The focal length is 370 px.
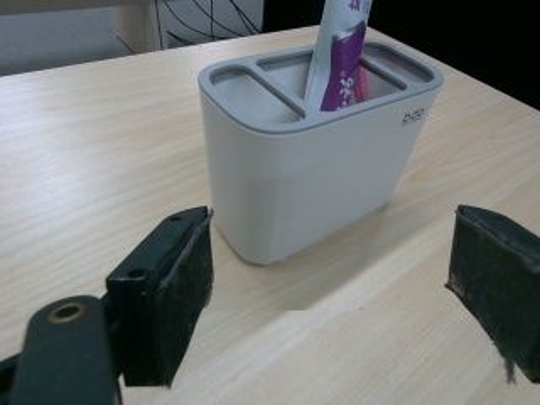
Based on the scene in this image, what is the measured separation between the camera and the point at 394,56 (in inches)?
10.13

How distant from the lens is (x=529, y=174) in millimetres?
353

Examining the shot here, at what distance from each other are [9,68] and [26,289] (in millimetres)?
1925

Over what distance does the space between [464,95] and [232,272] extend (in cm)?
41.3

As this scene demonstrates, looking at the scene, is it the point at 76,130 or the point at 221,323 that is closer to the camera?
the point at 221,323

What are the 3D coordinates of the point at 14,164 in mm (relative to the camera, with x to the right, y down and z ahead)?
(-204, -30, 312)

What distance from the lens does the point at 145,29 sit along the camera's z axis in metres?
1.694

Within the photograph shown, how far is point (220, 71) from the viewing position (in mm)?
211

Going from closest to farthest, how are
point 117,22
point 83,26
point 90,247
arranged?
point 90,247 < point 117,22 < point 83,26

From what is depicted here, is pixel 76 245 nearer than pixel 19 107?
Yes

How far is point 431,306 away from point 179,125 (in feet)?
0.908

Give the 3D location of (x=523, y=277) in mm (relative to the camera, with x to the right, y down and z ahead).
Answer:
(50, 15, 68)

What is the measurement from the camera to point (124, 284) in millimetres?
67

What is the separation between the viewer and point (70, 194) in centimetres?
29.0

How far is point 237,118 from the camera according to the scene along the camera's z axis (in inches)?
6.93

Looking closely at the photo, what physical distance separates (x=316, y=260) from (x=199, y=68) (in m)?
0.313

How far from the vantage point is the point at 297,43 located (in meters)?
0.549
